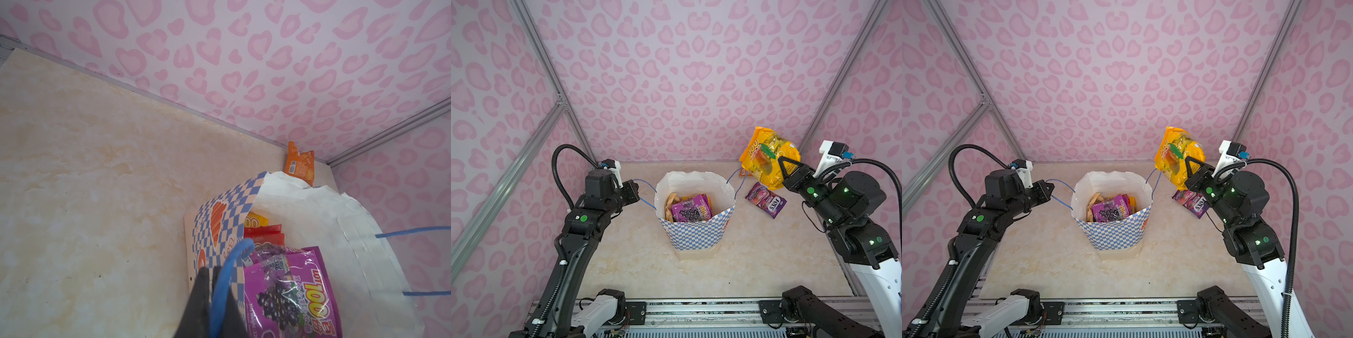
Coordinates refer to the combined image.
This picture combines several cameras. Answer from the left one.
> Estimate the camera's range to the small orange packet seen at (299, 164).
69.2cm
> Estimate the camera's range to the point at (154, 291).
34.2cm
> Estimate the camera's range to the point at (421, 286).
64.7cm
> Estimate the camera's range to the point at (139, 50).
44.5cm
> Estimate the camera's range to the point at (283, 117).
67.8cm
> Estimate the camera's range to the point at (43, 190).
30.9cm
